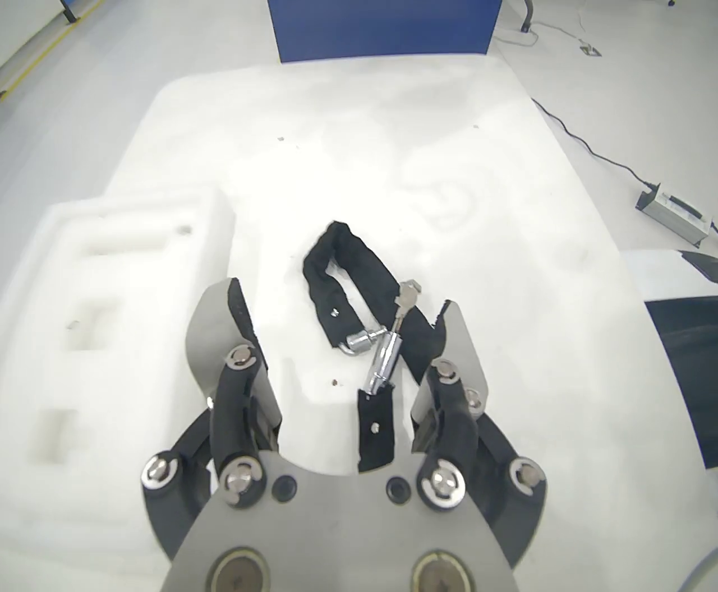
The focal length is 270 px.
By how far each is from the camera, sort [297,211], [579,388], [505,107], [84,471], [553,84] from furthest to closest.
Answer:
1. [553,84]
2. [505,107]
3. [297,211]
4. [579,388]
5. [84,471]

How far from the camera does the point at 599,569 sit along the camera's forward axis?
0.502ft

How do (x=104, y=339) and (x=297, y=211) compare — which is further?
(x=297, y=211)

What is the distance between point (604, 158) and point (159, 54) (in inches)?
112.50

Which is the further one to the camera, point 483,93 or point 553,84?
point 553,84

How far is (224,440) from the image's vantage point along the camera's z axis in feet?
0.210

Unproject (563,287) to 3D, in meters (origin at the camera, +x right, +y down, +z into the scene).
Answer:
(0.206, -0.012, 0.243)

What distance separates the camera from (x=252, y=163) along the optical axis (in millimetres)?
341

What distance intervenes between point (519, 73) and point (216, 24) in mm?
2224

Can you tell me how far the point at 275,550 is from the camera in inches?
1.92

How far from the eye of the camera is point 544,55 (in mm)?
1559

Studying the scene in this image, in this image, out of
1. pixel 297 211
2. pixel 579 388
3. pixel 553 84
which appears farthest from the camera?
pixel 553 84

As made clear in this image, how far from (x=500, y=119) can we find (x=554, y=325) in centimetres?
29.9

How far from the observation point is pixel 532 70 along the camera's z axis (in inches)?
58.87

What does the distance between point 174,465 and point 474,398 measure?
0.284ft

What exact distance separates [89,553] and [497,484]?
0.764 feet

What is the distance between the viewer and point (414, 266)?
26.1cm

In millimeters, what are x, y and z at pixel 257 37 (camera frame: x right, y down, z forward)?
(-614, -1866, 1786)

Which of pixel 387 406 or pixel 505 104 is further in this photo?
pixel 505 104

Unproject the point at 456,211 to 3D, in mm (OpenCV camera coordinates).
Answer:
(122, -96, 288)

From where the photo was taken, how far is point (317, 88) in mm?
408

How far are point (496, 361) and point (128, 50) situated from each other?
3.132 m

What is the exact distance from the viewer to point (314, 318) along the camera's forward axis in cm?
24.4
